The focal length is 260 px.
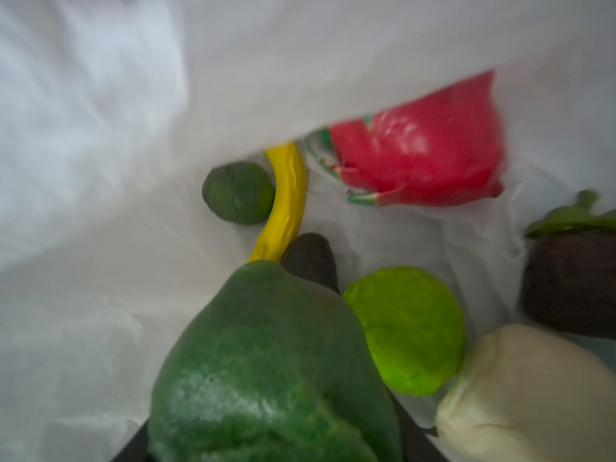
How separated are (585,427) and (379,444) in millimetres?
122

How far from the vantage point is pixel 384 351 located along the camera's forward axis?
15.2cm

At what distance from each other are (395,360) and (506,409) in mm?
49

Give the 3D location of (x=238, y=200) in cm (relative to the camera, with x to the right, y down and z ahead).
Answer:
(-6.1, -2.5, 21.9)

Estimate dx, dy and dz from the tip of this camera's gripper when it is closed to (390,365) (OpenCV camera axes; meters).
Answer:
(0.057, 0.021, 0.058)

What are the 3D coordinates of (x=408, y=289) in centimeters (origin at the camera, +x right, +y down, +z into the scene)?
(5.7, 3.2, 15.9)

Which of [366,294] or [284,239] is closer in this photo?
[366,294]

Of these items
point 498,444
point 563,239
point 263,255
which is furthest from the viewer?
point 263,255

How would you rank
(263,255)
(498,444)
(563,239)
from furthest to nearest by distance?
(263,255) → (563,239) → (498,444)

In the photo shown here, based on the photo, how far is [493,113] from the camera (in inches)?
6.37

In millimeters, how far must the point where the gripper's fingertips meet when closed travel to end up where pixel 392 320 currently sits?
83

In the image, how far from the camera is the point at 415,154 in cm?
15.8

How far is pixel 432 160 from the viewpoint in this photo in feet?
0.52

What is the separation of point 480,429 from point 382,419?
0.10 metres

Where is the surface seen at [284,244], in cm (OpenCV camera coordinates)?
(-2.2, 1.1, 22.2)

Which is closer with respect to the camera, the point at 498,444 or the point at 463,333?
the point at 498,444

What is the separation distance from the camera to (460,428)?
14.3cm

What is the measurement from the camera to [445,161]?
0.519 ft

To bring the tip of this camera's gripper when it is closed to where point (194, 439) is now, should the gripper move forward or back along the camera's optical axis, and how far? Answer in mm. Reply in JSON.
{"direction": "back", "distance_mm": 37}

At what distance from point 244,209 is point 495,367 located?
0.624 feet

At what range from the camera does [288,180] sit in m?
0.23

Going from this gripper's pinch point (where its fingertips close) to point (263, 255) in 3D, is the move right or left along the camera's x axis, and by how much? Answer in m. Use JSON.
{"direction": "left", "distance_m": 0.028}

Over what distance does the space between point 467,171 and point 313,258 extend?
10.5 cm

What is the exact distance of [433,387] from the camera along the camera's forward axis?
0.508ft

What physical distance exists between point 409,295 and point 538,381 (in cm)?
6.3

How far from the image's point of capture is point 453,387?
0.15 m

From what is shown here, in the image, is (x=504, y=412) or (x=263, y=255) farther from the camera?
(x=263, y=255)
